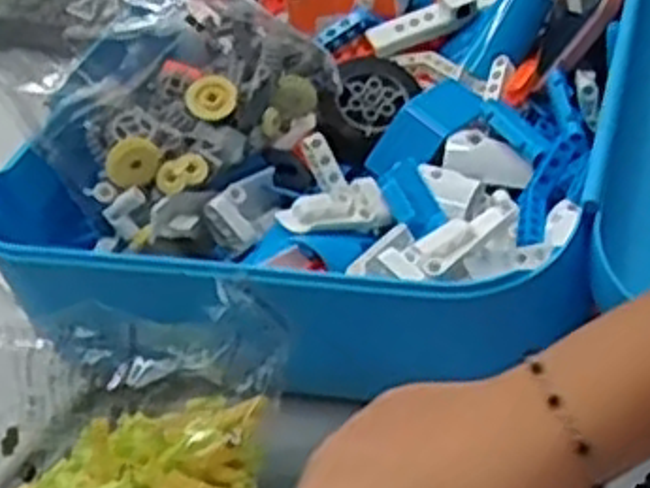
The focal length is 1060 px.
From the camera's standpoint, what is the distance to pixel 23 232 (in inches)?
20.24

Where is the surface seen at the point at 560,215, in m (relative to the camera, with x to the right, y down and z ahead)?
(0.112, -0.013, 0.495)

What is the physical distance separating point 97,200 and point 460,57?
0.794ft

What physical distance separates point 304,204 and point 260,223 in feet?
0.086

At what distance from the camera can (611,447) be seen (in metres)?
0.305

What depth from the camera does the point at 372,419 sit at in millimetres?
354

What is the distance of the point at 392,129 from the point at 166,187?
12.5 centimetres

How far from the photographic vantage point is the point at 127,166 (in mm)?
524

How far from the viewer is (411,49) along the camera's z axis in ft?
2.107

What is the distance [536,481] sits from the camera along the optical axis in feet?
1.016

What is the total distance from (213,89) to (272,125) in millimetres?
34

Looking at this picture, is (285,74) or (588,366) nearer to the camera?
(588,366)

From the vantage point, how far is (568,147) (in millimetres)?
529

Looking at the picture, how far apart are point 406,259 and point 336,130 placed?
135 mm

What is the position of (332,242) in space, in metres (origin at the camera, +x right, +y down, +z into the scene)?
(0.005, -0.001, 0.518)

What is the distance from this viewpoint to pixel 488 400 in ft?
1.076

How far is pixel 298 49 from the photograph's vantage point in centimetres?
56.5

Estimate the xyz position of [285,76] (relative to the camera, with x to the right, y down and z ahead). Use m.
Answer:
(-0.019, -0.087, 0.562)
